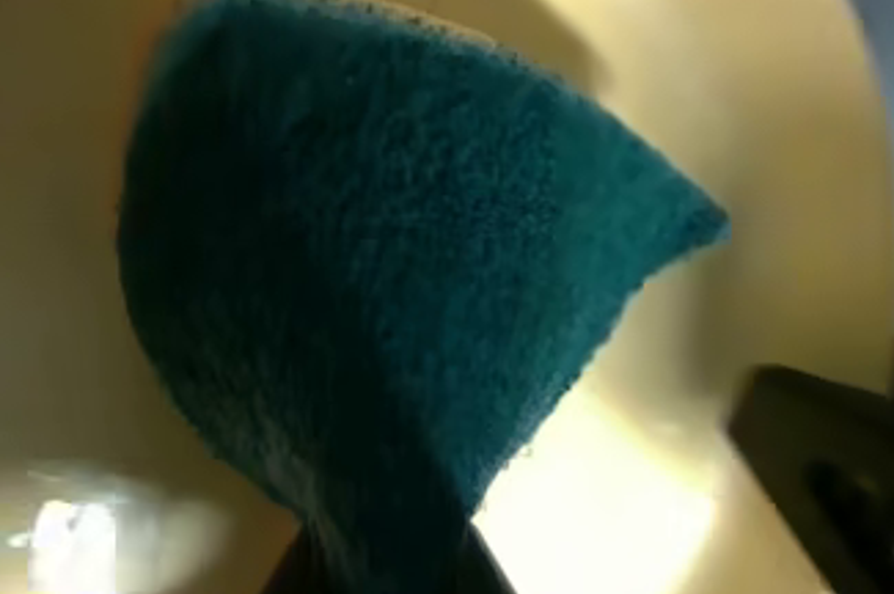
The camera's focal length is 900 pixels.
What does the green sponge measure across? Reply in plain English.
It's about 4.9 centimeters across.
